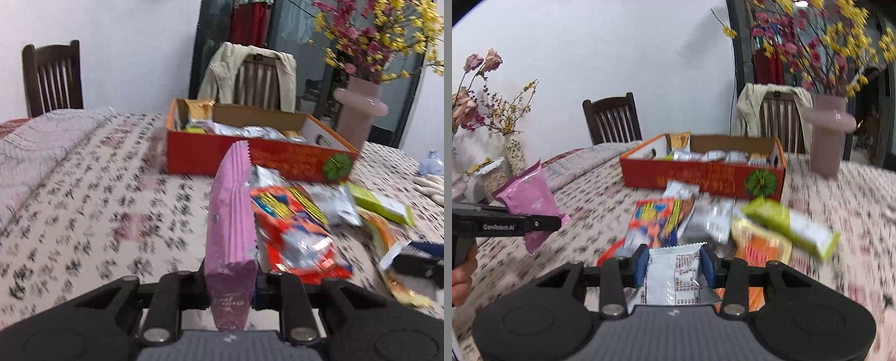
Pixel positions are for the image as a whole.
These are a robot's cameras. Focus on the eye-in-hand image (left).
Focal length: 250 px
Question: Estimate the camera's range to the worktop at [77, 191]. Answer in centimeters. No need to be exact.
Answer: 30 centimeters

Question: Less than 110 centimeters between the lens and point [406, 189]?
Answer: yes

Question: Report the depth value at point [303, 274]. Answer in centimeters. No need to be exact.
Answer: 21 centimeters

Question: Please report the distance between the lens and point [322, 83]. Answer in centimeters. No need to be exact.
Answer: 196 centimeters

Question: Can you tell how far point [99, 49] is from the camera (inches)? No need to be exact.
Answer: 54 inches

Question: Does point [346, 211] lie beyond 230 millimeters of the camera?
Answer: yes

